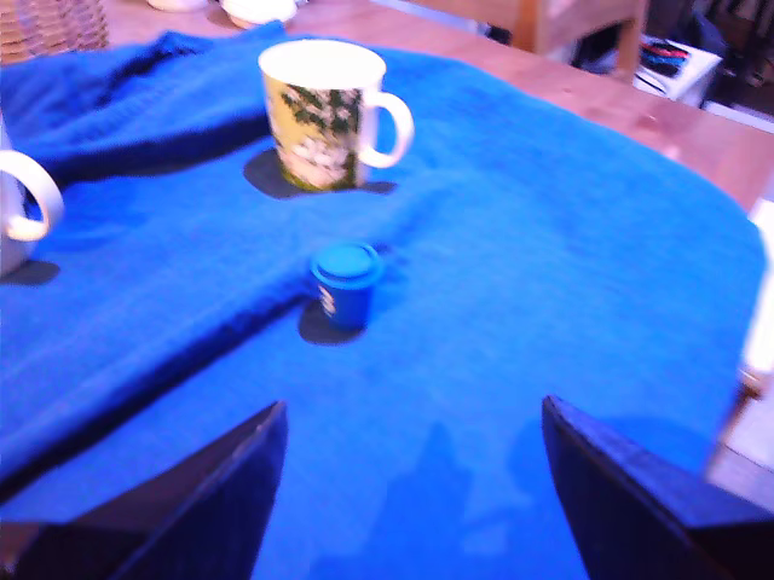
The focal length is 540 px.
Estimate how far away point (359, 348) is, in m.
0.289
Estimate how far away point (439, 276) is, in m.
0.337
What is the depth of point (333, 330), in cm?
29.7
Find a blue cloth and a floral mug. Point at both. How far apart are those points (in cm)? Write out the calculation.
Blue cloth: pixel (562, 262), depth ≈ 35.5 cm
Floral mug: pixel (323, 83), depth ≈ 34.7 cm
Gap in the image plane ≈ 19.1 cm
Depth gap = 35.5 - 34.7 = 0.8 cm
Distance = sqrt(gap in the image plane^2 + depth gap^2) = sqrt(19.1^2 + 0.8^2) = 19.1 cm
